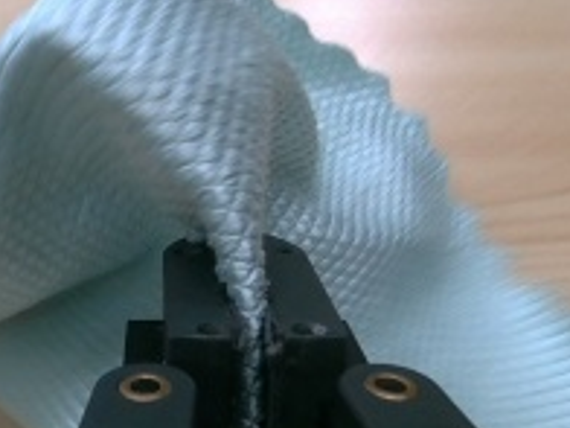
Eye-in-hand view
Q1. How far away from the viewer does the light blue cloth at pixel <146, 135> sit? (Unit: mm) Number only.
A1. 90

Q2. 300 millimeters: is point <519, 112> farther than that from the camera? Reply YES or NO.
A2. NO

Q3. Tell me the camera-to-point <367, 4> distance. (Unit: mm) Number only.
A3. 268

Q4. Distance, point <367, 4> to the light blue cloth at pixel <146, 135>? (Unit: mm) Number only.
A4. 199

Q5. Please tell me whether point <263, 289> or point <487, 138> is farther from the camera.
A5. point <487, 138>

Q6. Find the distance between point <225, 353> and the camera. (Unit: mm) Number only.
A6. 76

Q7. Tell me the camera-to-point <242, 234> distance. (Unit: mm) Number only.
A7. 87

